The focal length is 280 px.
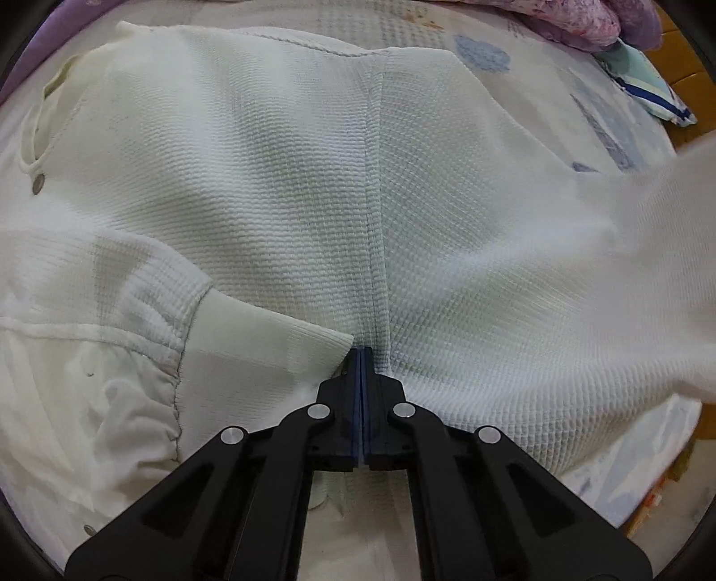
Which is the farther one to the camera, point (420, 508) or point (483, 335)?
point (483, 335)

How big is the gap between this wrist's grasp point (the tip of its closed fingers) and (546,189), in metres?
0.15

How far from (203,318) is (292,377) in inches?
1.63

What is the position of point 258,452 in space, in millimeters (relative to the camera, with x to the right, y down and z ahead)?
(-29, 47, 66)

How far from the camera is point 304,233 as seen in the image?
109mm

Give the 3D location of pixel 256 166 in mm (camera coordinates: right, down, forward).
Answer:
(-44, -53, 105)

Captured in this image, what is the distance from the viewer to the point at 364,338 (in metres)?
0.11

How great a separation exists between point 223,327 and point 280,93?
11.5 cm

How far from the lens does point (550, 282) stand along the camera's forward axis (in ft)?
0.38

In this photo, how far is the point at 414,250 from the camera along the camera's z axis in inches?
4.59

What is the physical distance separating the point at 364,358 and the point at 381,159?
3.47 inches

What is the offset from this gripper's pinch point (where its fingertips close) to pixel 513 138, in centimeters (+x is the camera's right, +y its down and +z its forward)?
(9.9, -13.1, 0.5)

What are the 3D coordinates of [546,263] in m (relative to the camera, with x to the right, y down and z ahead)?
(0.097, -0.013, 0.118)

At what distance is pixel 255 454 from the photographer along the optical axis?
65 mm

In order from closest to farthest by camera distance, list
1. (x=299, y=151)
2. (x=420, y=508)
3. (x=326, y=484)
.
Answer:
(x=420, y=508)
(x=326, y=484)
(x=299, y=151)

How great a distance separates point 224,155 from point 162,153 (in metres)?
0.03

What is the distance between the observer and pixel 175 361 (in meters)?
0.09

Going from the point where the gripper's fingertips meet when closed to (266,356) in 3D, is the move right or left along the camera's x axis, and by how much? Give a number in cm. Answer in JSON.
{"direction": "left", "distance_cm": 3.4}

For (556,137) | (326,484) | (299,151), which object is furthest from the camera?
(556,137)

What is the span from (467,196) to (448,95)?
0.06m

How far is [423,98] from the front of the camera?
117mm

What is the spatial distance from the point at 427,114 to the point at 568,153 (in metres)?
0.14

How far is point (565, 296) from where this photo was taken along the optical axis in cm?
11.6

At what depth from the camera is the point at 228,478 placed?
0.166 feet

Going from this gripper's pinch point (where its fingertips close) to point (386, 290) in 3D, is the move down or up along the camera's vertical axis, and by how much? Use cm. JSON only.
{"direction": "up", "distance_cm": 3.4}

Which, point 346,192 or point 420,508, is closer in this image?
point 420,508

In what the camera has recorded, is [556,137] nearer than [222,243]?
No
